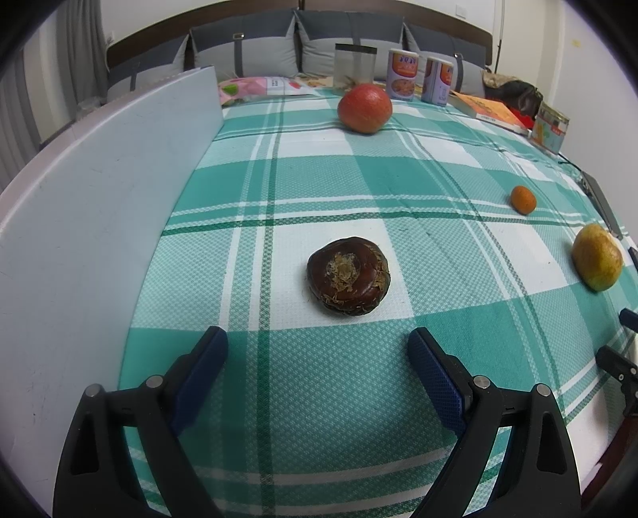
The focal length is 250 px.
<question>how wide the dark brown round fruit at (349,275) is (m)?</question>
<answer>Roughly 0.039 m.</answer>
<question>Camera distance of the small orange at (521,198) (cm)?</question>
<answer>Close to 17.7 cm.</answer>
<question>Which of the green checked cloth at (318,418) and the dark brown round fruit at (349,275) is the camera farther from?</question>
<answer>That's the dark brown round fruit.</answer>
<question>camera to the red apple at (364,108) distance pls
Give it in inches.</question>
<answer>Somewhere near 9.4 in.</answer>
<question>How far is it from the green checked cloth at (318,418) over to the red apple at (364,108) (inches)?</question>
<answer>Around 11.4 in.</answer>
